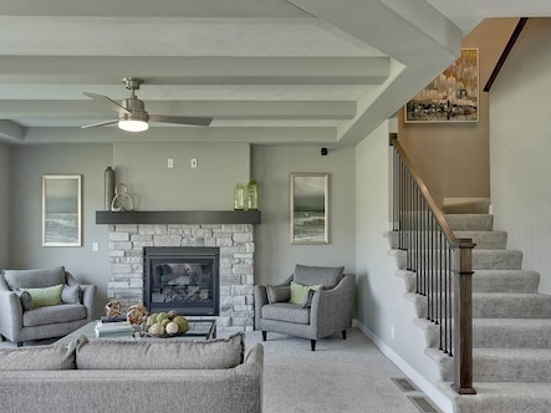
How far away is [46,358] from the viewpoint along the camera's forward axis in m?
1.85

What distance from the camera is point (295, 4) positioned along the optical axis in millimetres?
2230

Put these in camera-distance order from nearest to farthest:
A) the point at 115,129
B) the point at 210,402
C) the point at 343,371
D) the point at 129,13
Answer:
the point at 210,402 < the point at 129,13 < the point at 343,371 < the point at 115,129

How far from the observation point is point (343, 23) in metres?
2.44

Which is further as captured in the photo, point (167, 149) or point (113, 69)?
point (167, 149)

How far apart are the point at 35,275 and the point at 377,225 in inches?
167

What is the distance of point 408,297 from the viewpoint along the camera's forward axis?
12.6 feet

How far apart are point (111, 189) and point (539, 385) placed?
199 inches

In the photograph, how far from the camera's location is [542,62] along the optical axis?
4.03 m

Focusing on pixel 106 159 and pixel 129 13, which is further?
pixel 106 159

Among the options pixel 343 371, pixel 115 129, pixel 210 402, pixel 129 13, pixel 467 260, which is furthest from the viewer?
pixel 115 129

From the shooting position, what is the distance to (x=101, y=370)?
1.82 m

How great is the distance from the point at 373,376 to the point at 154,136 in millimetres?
3885

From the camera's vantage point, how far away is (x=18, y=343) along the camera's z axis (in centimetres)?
464

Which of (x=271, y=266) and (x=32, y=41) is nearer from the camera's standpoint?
(x=32, y=41)

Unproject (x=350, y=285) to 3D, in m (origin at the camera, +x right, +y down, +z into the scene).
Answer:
(0.91, 0.97, 5.16)

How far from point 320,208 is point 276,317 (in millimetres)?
1798

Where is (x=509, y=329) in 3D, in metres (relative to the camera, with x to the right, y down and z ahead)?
(1.90, 1.00, 3.45)

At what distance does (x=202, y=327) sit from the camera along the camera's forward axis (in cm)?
377

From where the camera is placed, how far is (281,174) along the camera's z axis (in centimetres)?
605

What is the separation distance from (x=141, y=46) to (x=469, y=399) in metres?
3.43

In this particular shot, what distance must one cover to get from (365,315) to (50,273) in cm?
408

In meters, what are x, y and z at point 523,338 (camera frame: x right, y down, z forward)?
(2.00, 1.07, 3.43)
